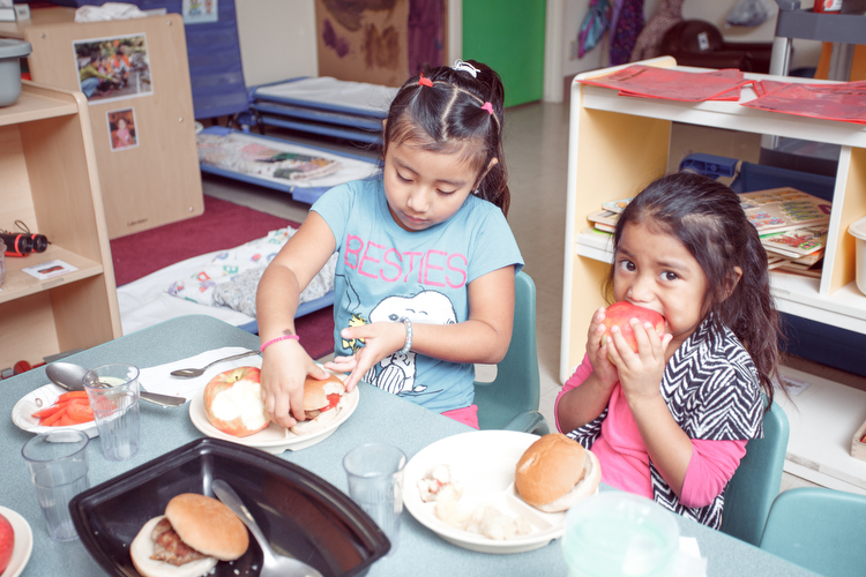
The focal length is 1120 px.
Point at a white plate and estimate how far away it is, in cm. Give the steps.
Location: (480, 487)
Opposite edges: (418, 451), (561, 536)
Size in the image = sqrt((561 - 418)^2 + (536 - 451)^2) = 166 px
Physical size ≈ 19.3 cm
Depth = focal length * physical size / size in the image = 1120 * 19.3 / 166 = 130.2 cm
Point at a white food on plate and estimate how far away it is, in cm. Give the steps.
Location: (472, 518)
Opposite edges: (418, 480), (524, 534)
Size in the image = sqrt((524 - 418)^2 + (534 - 480)^2) = 119 px
Physical size ≈ 13.0 cm
Depth = focal length * physical size / size in the image = 1120 * 13.0 / 119 = 122.4 cm
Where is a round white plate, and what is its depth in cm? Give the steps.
Location: (273, 431)
Opposite edges: (195, 427), (350, 416)
Size in the image = sqrt((350 - 195)^2 + (427 - 416)^2) = 155 px
Physical size ≈ 18.9 cm
Depth = focal length * physical size / size in the image = 1120 * 18.9 / 155 = 136.6 cm
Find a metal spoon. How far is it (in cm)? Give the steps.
Location: (77, 374)
Opposite edges: (45, 369), (185, 402)
Size in the image = sqrt((185 - 45)^2 + (402 - 369)^2) = 144 px
Physical size ≈ 19.2 cm
Depth = focal length * physical size / size in the image = 1120 * 19.2 / 144 = 149.3 cm
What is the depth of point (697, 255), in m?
1.444
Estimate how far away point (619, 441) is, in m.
1.530
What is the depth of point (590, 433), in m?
1.591
